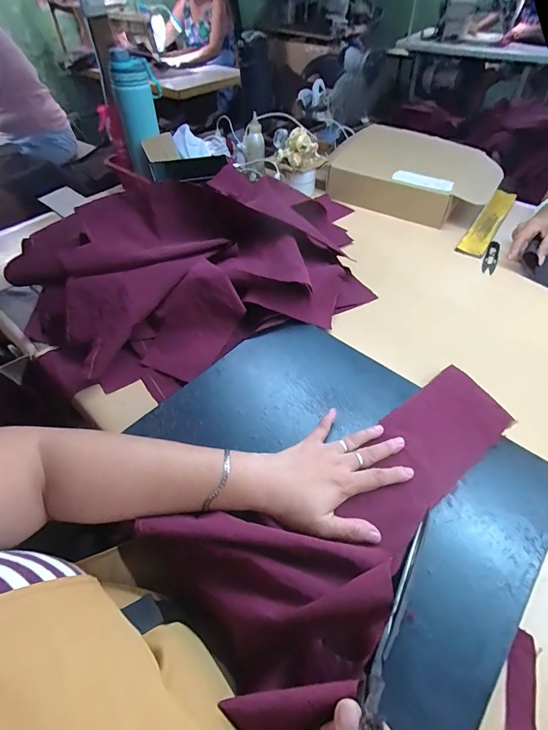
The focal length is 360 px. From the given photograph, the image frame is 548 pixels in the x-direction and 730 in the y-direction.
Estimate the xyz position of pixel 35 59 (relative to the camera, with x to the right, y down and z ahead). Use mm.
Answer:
(-1067, -1369, 1590)

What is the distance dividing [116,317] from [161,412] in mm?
145

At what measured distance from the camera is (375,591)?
10.64 inches

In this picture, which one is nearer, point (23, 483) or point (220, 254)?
point (23, 483)

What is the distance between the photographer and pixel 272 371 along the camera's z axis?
47.3 cm

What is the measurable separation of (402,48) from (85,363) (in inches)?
97.21

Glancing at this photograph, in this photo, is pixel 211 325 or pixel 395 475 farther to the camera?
pixel 211 325

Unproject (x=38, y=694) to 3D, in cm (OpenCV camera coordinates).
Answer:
(-10.0, 14.0, 15.1)

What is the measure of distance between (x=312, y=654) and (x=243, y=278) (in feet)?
1.370

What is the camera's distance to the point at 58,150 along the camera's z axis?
5.004ft

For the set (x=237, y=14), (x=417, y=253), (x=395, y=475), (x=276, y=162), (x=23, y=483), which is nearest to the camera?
(x=23, y=483)

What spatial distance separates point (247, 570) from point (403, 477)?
0.588 ft

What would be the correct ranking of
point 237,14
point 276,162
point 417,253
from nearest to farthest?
point 417,253
point 276,162
point 237,14

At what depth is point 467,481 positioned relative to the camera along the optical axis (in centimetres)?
37.2

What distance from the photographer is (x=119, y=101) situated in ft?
2.109

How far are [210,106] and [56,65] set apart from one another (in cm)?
78.1

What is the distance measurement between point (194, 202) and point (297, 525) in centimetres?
58.7

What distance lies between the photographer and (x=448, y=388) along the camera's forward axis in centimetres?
43.0

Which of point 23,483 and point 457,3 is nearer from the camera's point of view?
point 23,483

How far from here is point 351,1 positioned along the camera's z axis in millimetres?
1894

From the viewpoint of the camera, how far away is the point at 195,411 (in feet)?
1.426

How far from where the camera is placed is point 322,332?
0.517m

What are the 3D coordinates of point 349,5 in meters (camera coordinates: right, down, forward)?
(0.408, -1.936, 1.914)
